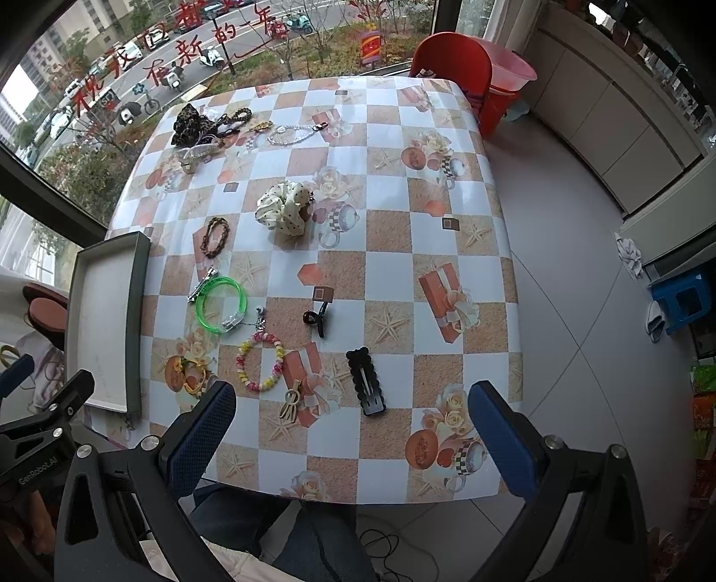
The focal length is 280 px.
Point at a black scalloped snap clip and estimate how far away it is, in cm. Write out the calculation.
Pixel: (361, 368)
Edge pixels: (355, 350), (376, 413)
Apparent size = sqrt((376 - 355)^2 + (413 - 350)^2) = 66 px
Physical size: about 8.1 cm
Distance from the camera = focal length * physical size / apparent size = 280 * 8.1 / 66 = 34.4 cm
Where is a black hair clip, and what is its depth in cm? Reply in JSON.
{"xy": [312, 318], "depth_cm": 34.4}
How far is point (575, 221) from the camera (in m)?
0.991
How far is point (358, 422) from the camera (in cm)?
31.4
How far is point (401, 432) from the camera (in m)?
0.308
